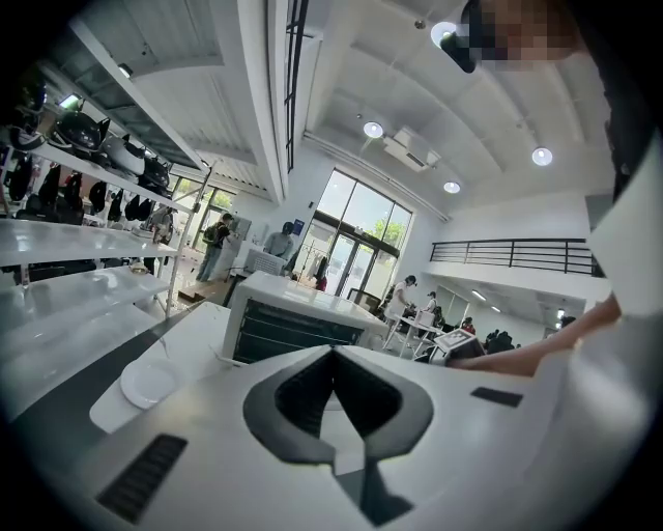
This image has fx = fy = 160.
Can you tell me which is farther away, the point at column 225, row 189 or the point at column 421, row 152?
The point at column 225, row 189
Camera-to-point at column 239, row 173 range (meters)?
3.65 m
quick check: the point at column 220, row 267 or the point at column 295, row 123 closer to cam?
The point at column 295, row 123
Quick one: the point at column 233, row 258 or the point at column 311, row 213, which is farther out from the camera?
The point at column 311, row 213
Estimate how far the point at column 225, row 189 lies from the point at column 295, row 123 in the physical scene. (in meters)
2.98 m
Distance, the point at column 239, row 173 to the point at column 233, row 258 (meters)?
2.42 m
